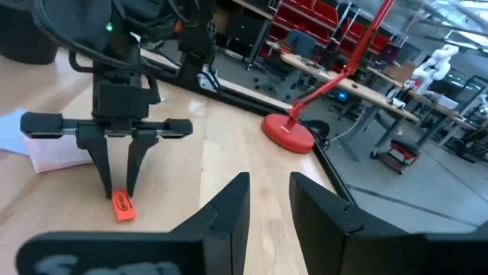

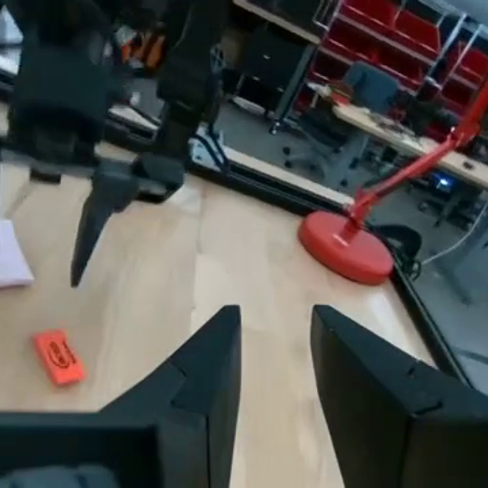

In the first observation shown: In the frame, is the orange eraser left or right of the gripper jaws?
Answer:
Left.
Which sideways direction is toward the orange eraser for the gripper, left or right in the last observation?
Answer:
Left.
